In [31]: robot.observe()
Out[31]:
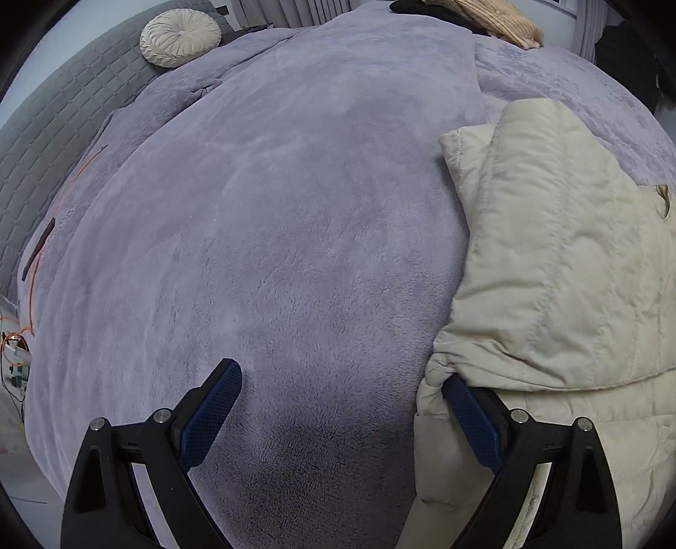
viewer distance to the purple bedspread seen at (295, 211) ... 15.8 centimeters
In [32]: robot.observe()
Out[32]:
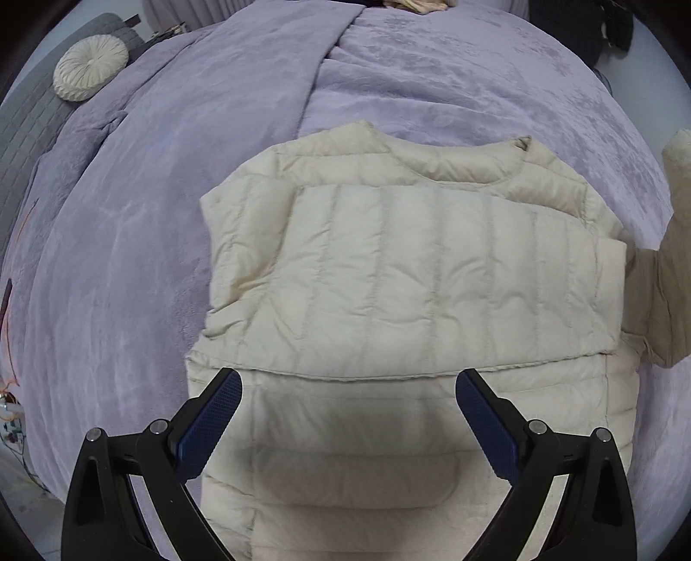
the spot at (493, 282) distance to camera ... 16.8 centimeters
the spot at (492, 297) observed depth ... 16.8 centimeters
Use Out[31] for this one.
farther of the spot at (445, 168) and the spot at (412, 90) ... the spot at (412, 90)
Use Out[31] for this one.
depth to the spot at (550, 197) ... 9.1 centimeters
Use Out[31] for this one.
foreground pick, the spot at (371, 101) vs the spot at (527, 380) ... the spot at (527, 380)
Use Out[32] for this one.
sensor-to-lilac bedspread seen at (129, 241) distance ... 21.9 centimeters
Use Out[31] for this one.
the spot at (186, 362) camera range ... 13.3 centimeters
